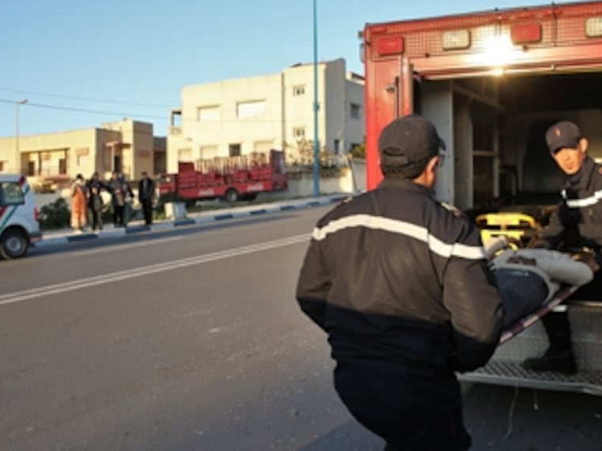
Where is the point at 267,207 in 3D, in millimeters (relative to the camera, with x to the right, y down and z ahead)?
(-1492, -784, 28488)

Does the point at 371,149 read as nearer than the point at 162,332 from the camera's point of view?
Yes

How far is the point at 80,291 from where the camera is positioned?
9.23 m

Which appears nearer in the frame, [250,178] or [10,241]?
[10,241]

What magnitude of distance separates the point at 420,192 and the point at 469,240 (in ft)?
0.77

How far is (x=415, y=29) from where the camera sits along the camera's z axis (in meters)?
4.57

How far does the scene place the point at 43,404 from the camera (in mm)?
4691

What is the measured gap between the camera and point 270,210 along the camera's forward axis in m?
27.7

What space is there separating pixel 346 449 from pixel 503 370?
117cm

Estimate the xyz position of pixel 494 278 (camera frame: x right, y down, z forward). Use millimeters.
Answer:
(676, 186, 2252)

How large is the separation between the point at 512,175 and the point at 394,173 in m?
7.45

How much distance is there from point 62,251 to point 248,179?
1936cm

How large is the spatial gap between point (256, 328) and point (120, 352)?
56.2 inches

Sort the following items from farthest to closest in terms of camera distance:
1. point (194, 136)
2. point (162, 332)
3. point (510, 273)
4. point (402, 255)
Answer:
point (194, 136) → point (162, 332) → point (510, 273) → point (402, 255)

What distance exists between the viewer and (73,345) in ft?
20.5

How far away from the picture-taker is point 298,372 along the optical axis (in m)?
5.29

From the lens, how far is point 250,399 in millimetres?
4685

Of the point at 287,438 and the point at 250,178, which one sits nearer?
the point at 287,438

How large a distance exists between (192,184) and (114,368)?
98.1 feet

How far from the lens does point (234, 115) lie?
4849 centimetres

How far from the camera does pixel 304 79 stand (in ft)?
148

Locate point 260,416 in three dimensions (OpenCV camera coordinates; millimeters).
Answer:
(-270, 1287, 4360)

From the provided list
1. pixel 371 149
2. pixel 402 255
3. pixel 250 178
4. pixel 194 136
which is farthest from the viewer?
pixel 194 136
